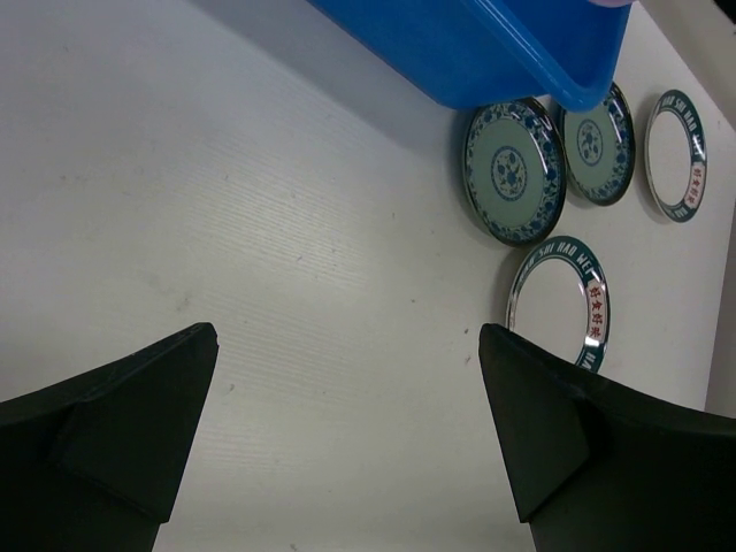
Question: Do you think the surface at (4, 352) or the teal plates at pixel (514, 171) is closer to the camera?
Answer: Looks like the surface at (4, 352).

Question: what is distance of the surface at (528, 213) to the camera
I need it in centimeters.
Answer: Its depth is about 44.8 cm.

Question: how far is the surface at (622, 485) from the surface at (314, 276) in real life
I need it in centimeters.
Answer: About 27.1 cm, straight-line.

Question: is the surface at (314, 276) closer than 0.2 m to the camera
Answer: no

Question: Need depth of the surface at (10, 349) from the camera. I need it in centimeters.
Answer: Depth: 23.0 cm.

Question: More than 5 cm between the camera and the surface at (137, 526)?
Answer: yes

